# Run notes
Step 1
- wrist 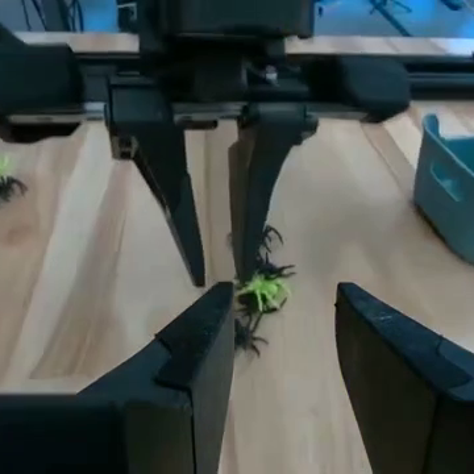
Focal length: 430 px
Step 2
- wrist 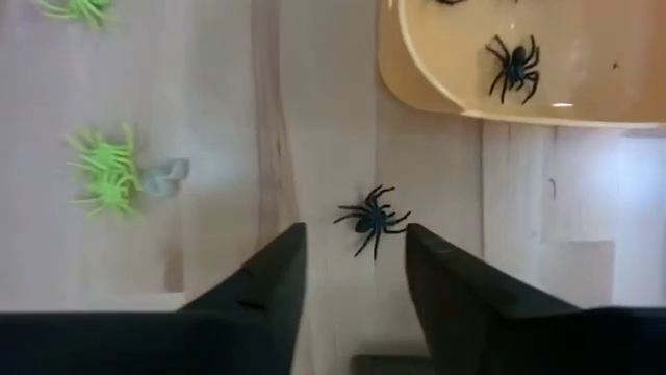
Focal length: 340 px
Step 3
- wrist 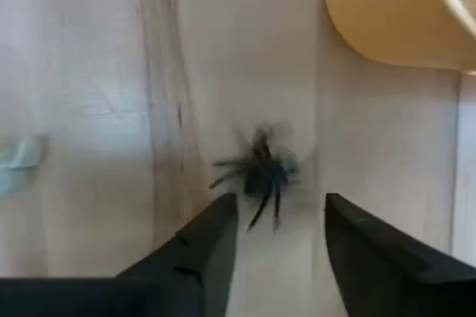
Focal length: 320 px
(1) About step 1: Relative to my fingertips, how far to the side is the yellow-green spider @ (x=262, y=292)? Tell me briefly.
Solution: Close to 0.2 inches left.
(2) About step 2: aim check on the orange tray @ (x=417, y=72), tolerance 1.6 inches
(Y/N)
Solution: N
